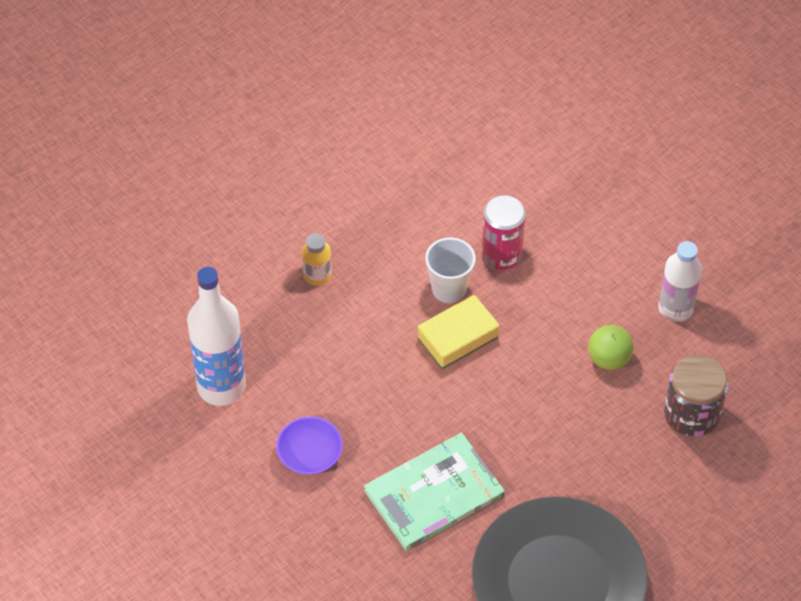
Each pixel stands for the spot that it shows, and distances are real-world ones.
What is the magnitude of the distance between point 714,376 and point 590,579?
360 mm

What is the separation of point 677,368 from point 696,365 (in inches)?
1.20

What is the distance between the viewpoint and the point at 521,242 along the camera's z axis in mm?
3408

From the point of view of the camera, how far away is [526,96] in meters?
3.650

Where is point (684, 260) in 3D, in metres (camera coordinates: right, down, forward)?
(0.436, -0.061, 3.278)

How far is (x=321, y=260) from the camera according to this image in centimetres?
337.9

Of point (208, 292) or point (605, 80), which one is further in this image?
point (605, 80)

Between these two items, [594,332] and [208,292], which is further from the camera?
[594,332]

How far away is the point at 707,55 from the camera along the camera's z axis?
370.2 centimetres

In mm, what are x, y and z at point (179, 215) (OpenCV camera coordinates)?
(-362, -139, 3508)

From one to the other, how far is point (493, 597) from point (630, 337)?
481mm

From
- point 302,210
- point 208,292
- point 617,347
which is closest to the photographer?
point 208,292

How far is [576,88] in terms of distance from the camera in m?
3.660

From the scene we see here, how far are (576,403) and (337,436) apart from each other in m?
0.375

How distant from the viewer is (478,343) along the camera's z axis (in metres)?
3.348

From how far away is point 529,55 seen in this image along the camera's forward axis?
370.0 cm

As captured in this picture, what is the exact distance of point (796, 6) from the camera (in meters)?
3.764
